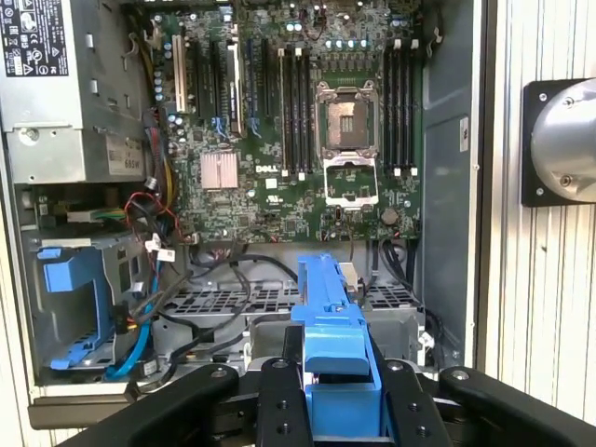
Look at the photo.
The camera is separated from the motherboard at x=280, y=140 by 45.3 cm.
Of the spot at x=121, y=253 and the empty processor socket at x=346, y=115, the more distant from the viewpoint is the empty processor socket at x=346, y=115.
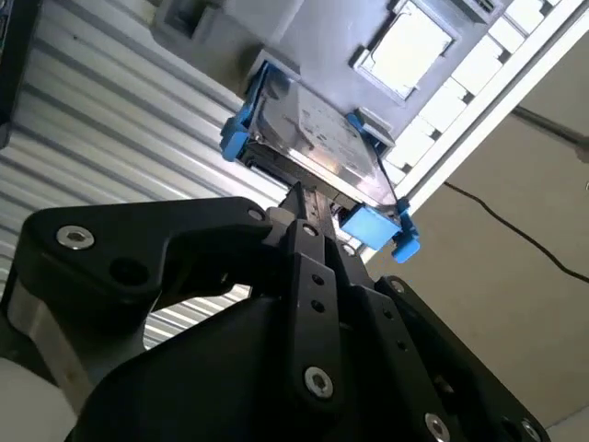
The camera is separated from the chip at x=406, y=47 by 27.1 cm.
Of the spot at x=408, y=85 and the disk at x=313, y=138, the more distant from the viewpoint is the spot at x=408, y=85.
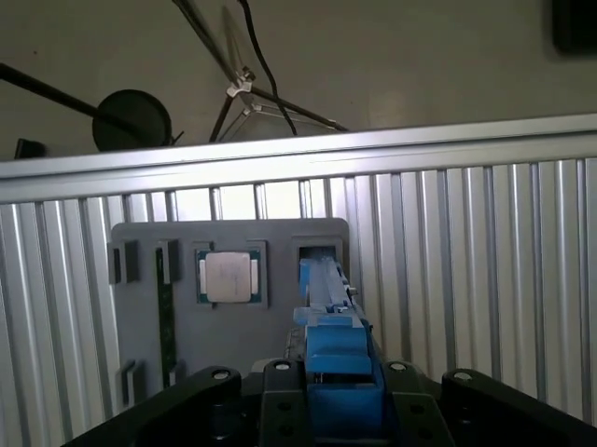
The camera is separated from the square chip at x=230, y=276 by 30.3 cm.
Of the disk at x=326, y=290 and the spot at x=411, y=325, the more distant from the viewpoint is the spot at x=411, y=325.
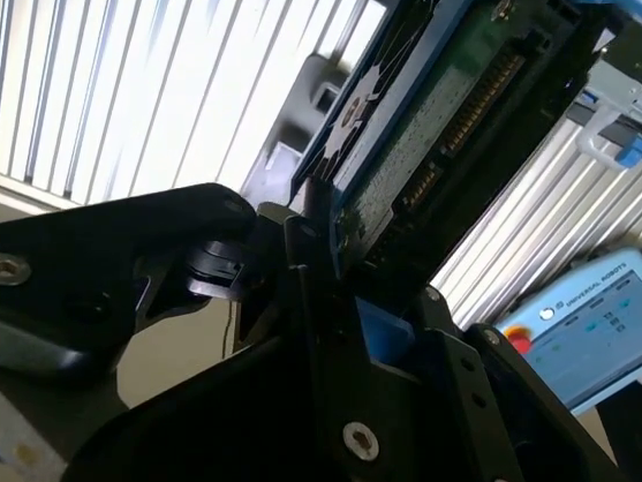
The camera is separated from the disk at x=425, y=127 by 11.8 cm.
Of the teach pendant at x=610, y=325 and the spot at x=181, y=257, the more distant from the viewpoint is the teach pendant at x=610, y=325.
